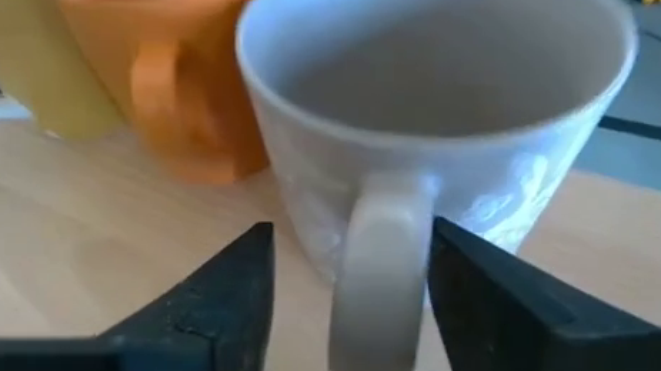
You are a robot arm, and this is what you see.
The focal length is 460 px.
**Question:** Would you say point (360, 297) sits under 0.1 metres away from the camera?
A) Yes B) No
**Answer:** A

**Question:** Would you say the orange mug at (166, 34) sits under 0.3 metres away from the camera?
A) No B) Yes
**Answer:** B

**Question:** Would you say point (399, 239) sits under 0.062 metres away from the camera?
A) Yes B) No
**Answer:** B

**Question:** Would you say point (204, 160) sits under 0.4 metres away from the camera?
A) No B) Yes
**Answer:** B

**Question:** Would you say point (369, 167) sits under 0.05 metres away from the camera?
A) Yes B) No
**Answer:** B

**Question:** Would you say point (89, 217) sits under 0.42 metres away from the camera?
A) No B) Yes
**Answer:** B

